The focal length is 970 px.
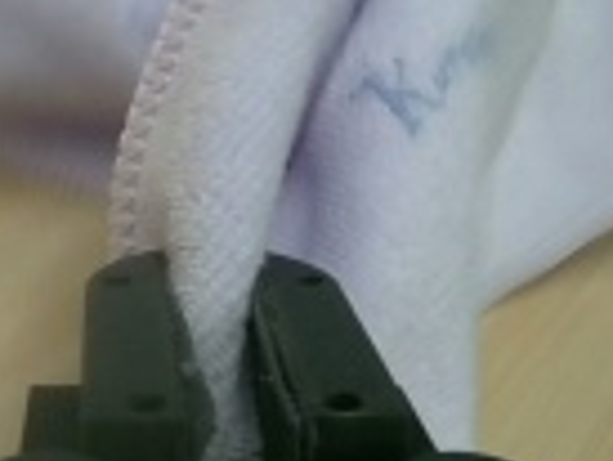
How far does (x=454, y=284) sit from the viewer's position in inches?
5.91

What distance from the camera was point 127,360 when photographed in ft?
0.28

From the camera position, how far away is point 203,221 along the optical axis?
0.358 feet

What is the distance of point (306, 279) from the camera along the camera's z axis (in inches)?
4.25

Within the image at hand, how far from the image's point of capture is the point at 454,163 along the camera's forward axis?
15.5 cm

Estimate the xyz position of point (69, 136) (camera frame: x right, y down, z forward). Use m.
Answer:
(-0.044, -0.018, 0.178)

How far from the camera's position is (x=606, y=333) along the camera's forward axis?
0.788 feet

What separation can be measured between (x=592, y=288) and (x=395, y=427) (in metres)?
0.18

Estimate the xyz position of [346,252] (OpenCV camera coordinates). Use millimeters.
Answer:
(5, 3, 139)

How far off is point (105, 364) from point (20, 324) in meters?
0.08

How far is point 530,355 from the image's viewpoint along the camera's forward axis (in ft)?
0.73

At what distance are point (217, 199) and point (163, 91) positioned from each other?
24mm

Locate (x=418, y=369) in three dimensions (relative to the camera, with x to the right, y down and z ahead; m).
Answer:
(0.015, 0.019, 0.140)

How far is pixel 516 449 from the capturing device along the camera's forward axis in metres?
0.20

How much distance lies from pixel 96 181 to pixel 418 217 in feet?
0.22

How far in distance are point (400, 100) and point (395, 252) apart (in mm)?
24

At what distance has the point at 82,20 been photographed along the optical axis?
0.16 metres
